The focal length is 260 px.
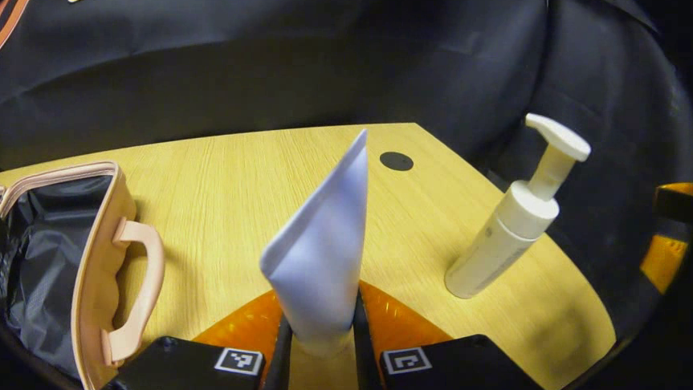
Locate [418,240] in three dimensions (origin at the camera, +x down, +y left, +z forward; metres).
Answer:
(0.058, -0.081, 0.272)

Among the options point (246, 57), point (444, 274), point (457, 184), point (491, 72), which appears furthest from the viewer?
point (491, 72)

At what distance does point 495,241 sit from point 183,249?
0.280 metres

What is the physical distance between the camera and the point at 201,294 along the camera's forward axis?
0.184 m

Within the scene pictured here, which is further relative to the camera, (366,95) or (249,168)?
(366,95)

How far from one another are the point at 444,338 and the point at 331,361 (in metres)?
0.121

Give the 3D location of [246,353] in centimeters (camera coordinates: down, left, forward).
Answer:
(6.3, 3.3, 6.7)

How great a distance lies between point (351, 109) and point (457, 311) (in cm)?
38.6

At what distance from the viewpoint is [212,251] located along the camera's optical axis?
0.222m

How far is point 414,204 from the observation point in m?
0.321

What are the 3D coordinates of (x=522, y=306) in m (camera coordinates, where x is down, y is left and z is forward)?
(0.143, -0.195, 0.205)

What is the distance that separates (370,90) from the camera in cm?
41.1

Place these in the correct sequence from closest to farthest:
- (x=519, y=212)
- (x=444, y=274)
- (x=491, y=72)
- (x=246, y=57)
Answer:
1. (x=519, y=212)
2. (x=444, y=274)
3. (x=246, y=57)
4. (x=491, y=72)

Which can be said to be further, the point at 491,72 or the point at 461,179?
the point at 491,72

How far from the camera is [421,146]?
0.445m

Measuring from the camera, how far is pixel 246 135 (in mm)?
391

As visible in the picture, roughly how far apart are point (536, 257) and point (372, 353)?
0.309 metres

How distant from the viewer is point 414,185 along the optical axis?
352 millimetres

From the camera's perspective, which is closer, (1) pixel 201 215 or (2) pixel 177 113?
(1) pixel 201 215

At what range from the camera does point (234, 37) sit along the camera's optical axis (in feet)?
0.853

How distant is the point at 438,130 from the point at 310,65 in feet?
1.079

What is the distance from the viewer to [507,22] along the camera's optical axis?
0.356 m

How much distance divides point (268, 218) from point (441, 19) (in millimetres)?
469
